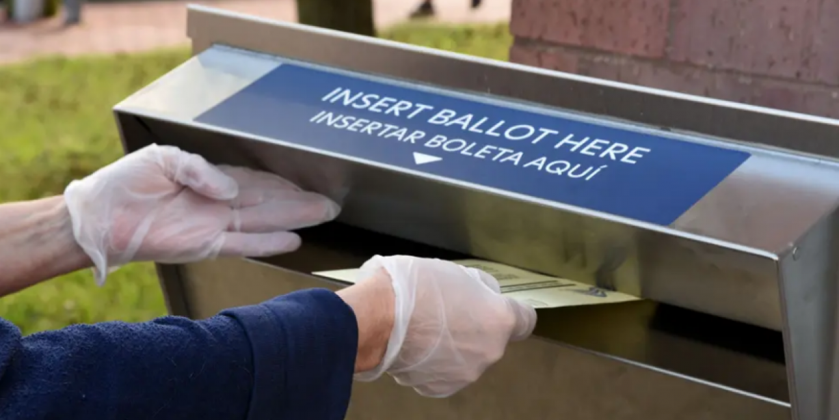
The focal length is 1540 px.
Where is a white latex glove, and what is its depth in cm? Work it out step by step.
Location: (187, 210)
Endpoints: (69, 210), (338, 210)
Size in pixels = 338 - 69 = 269 px
Actual size ~ 21.1 cm
Depth = focal length * actual size / size in pixels = 1540 * 21.1 / 269 = 120.8 cm
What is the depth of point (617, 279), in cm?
105.4
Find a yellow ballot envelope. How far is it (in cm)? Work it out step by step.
Location: (524, 284)
Endpoints: (315, 272), (635, 297)
Size in pixels = sqrt((635 - 315)**2 + (297 - 272)**2) = 321 px
Actual size ~ 22.3 cm
Depth = focal length * actual size / size in pixels = 1540 * 22.3 / 321 = 107.0 cm
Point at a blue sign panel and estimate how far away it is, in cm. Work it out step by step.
Location: (480, 144)
Endpoints: (196, 118), (724, 177)
Size in pixels = sqrt((724 - 196)**2 + (177 - 118)**2) = 531 px
Actual size ~ 37.5 cm
Depth = focal length * actual size / size in pixels = 1540 * 37.5 / 531 = 108.8 cm
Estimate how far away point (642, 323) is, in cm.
109.5
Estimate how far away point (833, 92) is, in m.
1.144
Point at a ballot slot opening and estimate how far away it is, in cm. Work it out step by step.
Location: (596, 323)
Endpoints: (260, 260), (784, 374)
Size in pixels = sqrt((784 - 260)**2 + (374 - 260)**2) = 536 px
Actual size ~ 37.8 cm
Depth = focal length * actual size / size in pixels = 1540 * 37.8 / 536 = 108.6 cm
